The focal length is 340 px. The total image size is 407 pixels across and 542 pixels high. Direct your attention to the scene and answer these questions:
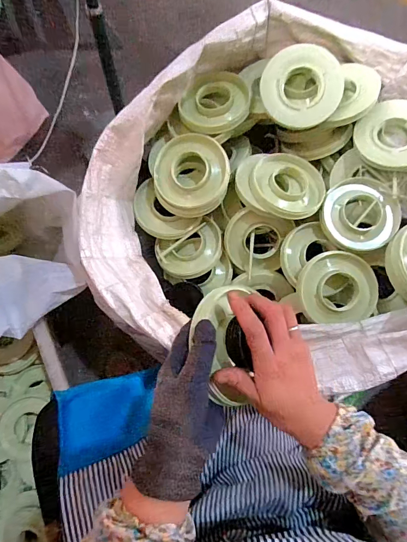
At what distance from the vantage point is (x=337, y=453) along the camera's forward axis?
0.332 meters

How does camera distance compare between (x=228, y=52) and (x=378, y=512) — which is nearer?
(x=378, y=512)

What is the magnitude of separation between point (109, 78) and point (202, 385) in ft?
3.401

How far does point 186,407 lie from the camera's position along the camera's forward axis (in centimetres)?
30.5

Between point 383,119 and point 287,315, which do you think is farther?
point 383,119

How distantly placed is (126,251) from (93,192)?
4.55 inches

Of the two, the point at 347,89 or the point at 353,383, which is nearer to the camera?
the point at 353,383

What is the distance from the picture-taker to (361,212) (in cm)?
60.3

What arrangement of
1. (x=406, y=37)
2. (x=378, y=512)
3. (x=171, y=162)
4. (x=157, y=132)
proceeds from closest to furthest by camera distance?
(x=378, y=512), (x=171, y=162), (x=157, y=132), (x=406, y=37)

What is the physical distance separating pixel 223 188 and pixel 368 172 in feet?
0.887

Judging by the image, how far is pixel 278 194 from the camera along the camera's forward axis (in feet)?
1.941

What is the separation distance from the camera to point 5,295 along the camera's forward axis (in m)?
0.702

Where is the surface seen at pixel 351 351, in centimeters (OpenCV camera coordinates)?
(21.7, 11.9, 50.0)

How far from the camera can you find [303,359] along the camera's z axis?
1.164ft

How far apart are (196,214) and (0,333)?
0.426m

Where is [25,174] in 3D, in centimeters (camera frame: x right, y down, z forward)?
(-30.2, -16.4, 57.9)

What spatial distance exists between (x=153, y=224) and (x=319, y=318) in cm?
34.2

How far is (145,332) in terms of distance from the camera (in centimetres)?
49.5

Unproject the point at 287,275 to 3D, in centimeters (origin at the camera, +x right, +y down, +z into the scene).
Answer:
(14.4, 0.8, 58.5)

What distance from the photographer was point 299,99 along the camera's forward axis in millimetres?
580

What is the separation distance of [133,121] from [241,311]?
36.8 cm

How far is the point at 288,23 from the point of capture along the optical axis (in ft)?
1.953

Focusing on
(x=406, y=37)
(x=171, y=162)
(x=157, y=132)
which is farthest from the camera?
(x=406, y=37)
